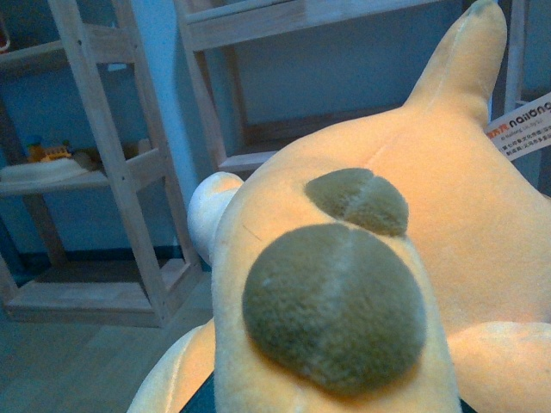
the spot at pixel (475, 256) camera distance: 0.11 meters
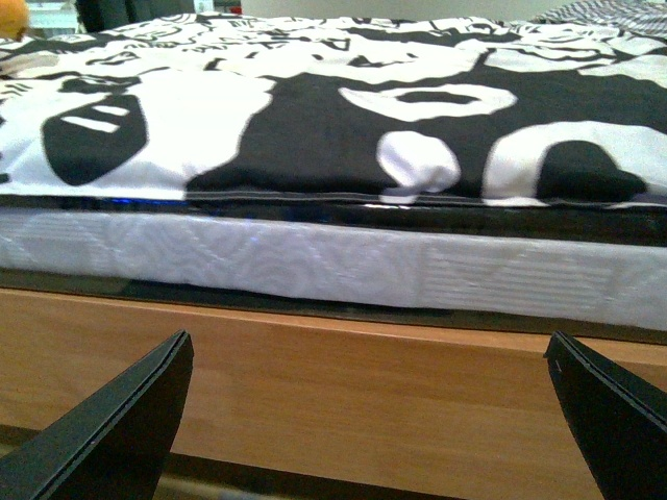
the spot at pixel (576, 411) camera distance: 0.09 meters
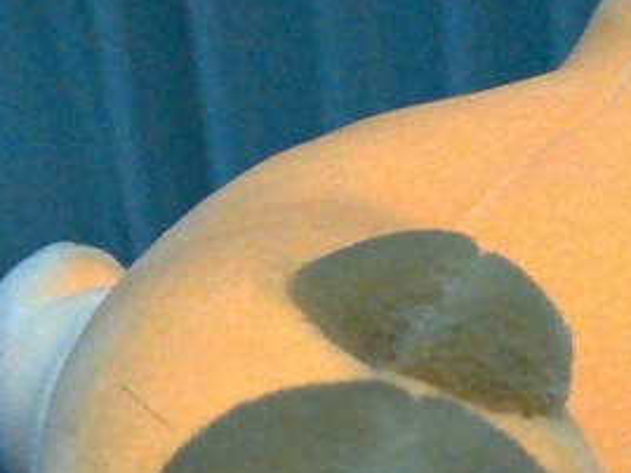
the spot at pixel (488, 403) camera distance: 0.07 meters
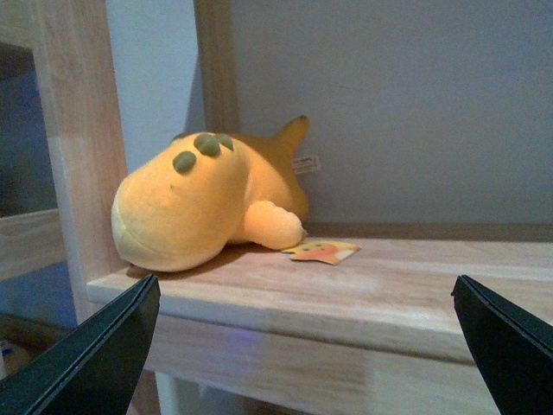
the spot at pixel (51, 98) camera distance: 0.28 meters
